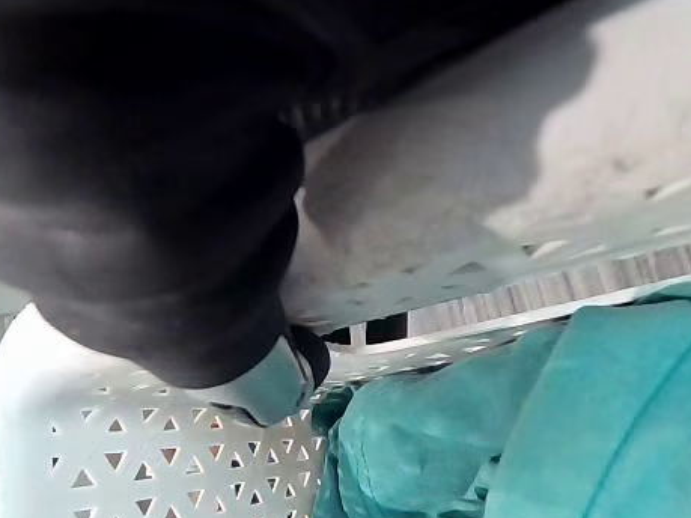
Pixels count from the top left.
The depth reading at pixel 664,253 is 4.0 in.
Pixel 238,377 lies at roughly 3.2 in from the camera.
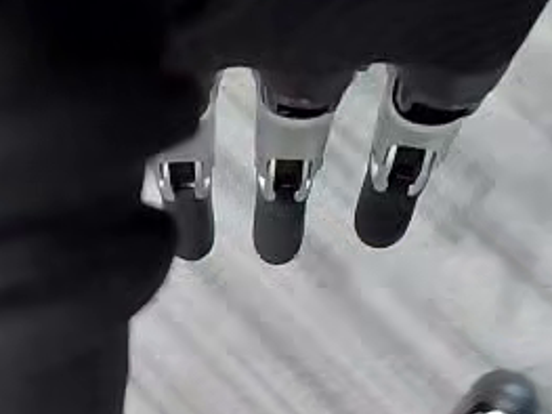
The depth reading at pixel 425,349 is 22.3 in.
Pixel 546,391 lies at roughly 21.3 in from the camera.
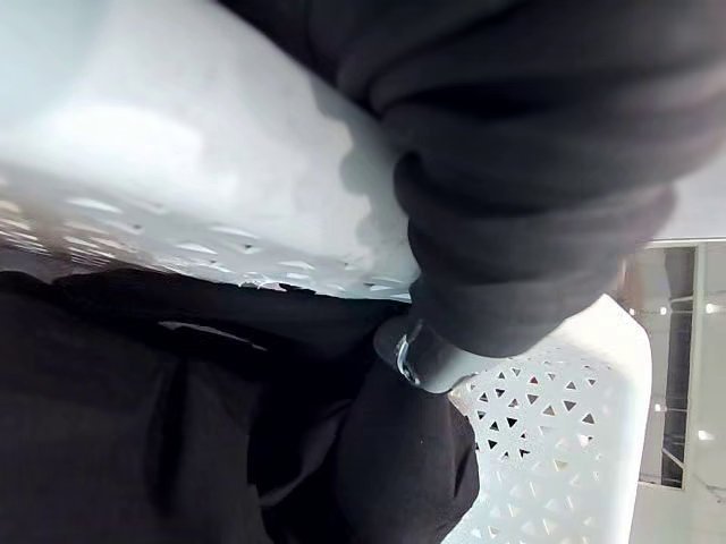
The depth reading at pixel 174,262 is 3.4 in.
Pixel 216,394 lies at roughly 3.4 in from the camera.
